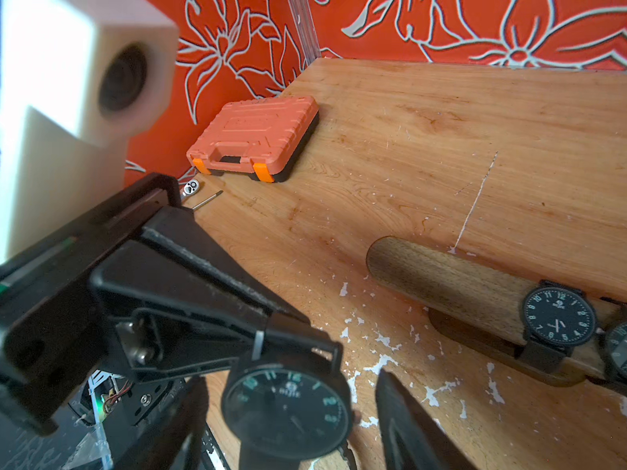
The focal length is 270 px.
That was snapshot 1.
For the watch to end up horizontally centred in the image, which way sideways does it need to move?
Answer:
left
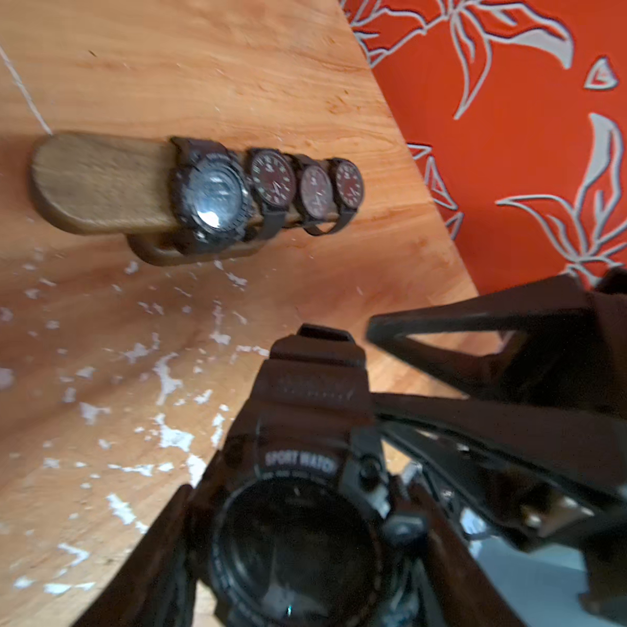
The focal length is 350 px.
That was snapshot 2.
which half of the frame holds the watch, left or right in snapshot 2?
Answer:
left
